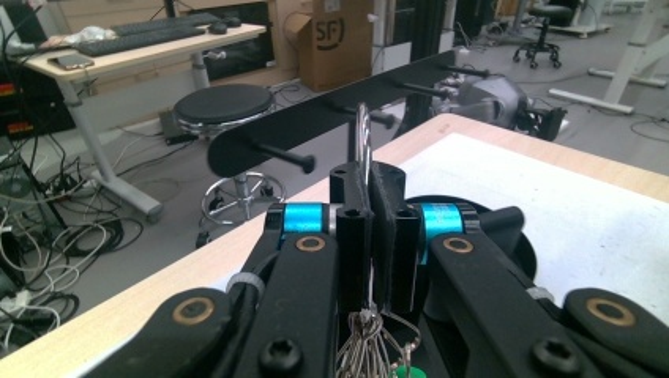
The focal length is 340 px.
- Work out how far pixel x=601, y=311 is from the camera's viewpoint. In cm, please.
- Approximately 5.7 centimetres
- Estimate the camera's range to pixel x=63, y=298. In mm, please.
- Approximately 1095 millimetres
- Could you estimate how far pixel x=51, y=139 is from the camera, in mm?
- Approximately 2034 millimetres
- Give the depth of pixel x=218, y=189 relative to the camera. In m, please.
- Approximately 1.448 metres
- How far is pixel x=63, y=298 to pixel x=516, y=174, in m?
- Approximately 1.339 metres
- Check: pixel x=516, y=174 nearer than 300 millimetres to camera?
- No
